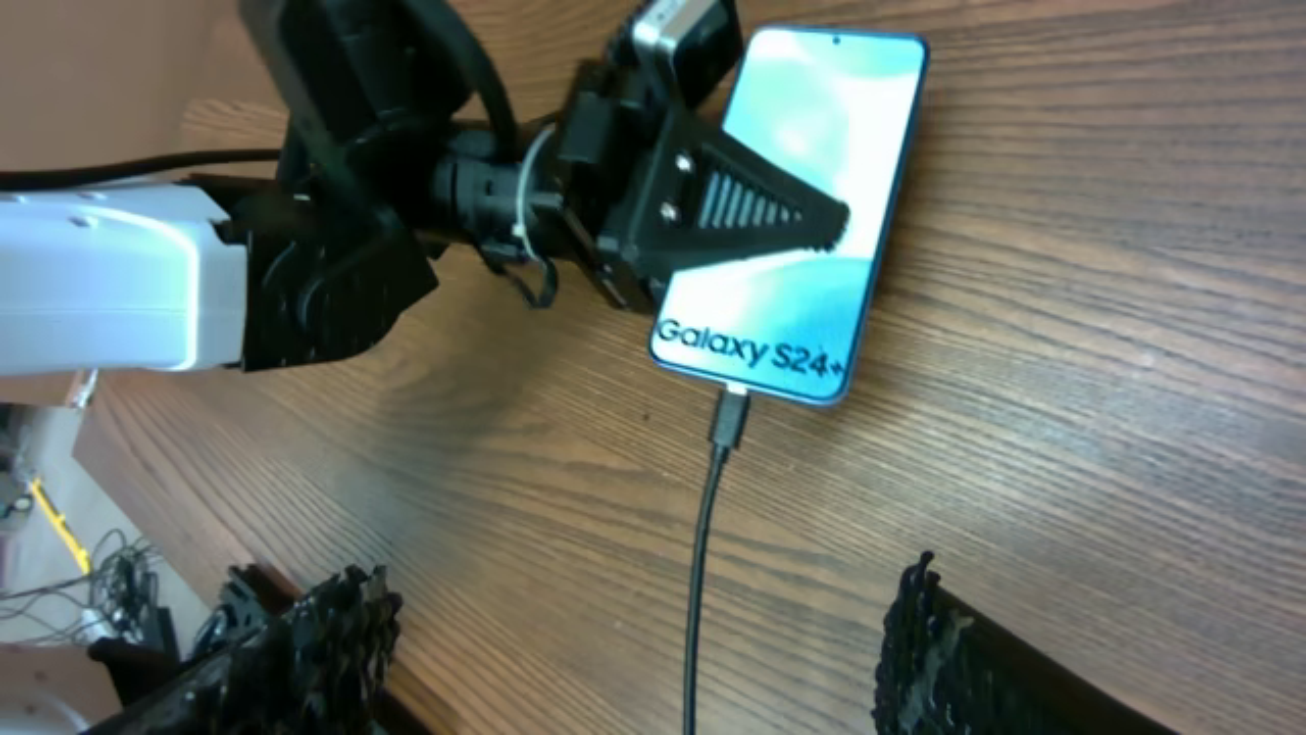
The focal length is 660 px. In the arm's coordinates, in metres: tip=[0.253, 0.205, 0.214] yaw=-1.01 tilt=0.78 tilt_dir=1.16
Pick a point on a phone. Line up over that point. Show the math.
Phone: at (764, 315)
Where the gripper would land: (904, 533)
Gap right in the image: about -0.029 m
Gap up in the image: about 0.080 m
Image right, in the arm's axes = (cos(yaw), sin(yaw)) = (cos(-1.01), sin(-1.01)) = (0.532, -0.847)
Image up, in the arm's axes = (-sin(yaw), cos(yaw)) = (0.847, 0.532)
Move = gap right * image right + gap up * image up = -0.029 * (0.532, -0.847) + 0.080 * (0.847, 0.532) = (0.052, 0.067) m
New position = tip + move = (0.253, 0.205) + (0.052, 0.067) = (0.305, 0.272) m
Length of the move = sqrt(0.052^2 + 0.067^2) = 0.085 m
Lined up before the move (within 0.02 m)? 0.085 >= 0.02, so no
